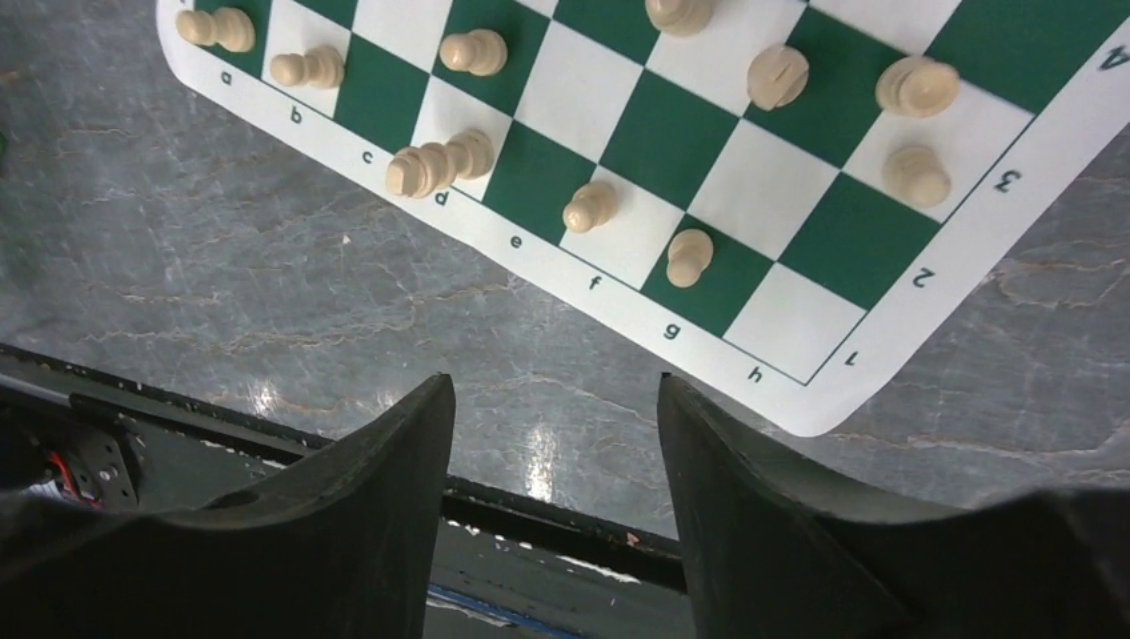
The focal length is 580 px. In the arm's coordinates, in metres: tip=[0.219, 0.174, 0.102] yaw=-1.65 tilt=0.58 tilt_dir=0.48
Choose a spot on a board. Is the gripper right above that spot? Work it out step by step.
Board: pixel (845, 269)
Spot straight below the gripper: (632, 280)
Gap right in the picture ≈ 0.075 m
Gap up in the picture ≈ 0.012 m
Picture right, in the arm's axes = (cos(yaw), sin(yaw)) = (cos(-1.65), sin(-1.65)) = (-0.079, -0.997)
Picture up, in the arm's axes = (-sin(yaw), cos(yaw)) = (0.997, -0.079)
Move = gap right · picture right + gap up · picture up = 0.075 · (-0.079, -0.997) + 0.012 · (0.997, -0.079) = (0.006, -0.076) m
Goal = tip + move = (0.219, 0.174) + (0.006, -0.076) = (0.225, 0.098) m
Distance to move = √(0.006² + (-0.076)²) = 0.076 m
Lined up (within 0.02 m)? 0.076 ≥ 0.02, so no
